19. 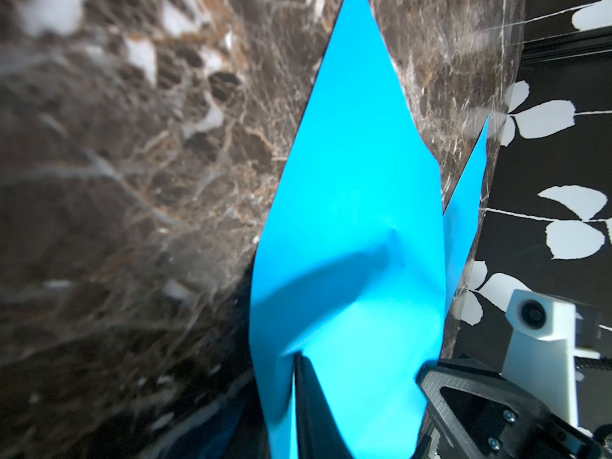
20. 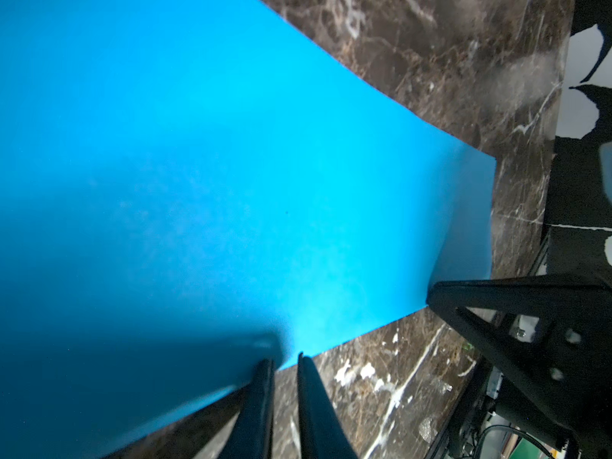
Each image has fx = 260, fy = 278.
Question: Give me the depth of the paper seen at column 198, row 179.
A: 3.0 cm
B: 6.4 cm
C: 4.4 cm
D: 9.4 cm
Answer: B: 6.4 cm

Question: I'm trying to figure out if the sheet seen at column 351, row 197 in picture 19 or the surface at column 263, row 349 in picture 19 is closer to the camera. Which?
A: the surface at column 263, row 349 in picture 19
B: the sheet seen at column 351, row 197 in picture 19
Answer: A: the surface at column 263, row 349 in picture 19

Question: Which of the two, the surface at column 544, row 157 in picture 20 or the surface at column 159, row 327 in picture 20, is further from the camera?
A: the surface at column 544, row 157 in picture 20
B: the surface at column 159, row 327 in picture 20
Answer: A: the surface at column 544, row 157 in picture 20

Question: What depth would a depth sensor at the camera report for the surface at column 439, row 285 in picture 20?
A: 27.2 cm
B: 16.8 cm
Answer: B: 16.8 cm

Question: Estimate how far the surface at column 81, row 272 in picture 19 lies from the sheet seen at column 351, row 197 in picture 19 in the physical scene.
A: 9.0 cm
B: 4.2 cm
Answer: A: 9.0 cm

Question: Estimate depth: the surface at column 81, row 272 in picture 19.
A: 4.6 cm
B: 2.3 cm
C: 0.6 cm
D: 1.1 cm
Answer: A: 4.6 cm

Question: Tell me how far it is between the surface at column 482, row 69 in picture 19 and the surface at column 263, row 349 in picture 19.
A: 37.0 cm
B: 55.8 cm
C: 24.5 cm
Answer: A: 37.0 cm

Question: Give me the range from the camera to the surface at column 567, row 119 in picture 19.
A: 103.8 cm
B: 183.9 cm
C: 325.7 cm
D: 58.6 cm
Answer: D: 58.6 cm

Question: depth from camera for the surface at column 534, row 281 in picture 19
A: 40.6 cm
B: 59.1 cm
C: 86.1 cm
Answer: B: 59.1 cm

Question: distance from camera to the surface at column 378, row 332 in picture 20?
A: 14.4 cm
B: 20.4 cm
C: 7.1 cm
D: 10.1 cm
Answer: A: 14.4 cm

